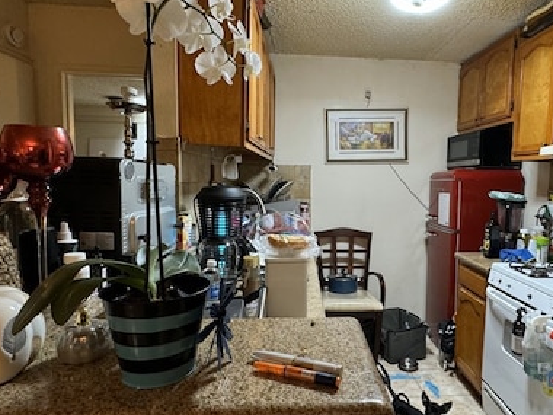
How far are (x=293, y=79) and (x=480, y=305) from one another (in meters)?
2.20

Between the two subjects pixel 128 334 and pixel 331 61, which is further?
pixel 331 61

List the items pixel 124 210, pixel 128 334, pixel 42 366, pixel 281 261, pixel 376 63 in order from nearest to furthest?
pixel 128 334 < pixel 42 366 < pixel 281 261 < pixel 124 210 < pixel 376 63

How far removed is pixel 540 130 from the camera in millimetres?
1906

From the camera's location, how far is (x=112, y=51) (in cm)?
244

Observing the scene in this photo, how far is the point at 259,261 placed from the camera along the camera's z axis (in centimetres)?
130

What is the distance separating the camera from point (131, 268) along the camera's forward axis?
51 centimetres

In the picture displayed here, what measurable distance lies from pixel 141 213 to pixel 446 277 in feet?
6.93

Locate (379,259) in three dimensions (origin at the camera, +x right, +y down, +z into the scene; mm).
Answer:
(923, 459, 3063)

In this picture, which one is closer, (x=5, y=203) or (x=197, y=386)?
(x=197, y=386)

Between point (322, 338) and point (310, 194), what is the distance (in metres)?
2.52

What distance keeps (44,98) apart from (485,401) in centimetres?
317

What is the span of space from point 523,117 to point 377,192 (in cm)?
124

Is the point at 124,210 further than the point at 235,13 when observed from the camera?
No

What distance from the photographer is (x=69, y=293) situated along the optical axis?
485mm

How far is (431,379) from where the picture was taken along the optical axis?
2297mm

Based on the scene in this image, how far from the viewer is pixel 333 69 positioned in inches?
118

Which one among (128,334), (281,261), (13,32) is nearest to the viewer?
(128,334)

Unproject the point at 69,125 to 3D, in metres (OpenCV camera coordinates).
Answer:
(-1.25, -0.51, 2.51)

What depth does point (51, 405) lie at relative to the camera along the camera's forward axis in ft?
1.55

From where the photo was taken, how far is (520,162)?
243 centimetres

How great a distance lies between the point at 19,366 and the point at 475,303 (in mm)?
2162

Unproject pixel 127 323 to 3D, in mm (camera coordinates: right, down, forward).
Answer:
(-171, 140, 466)
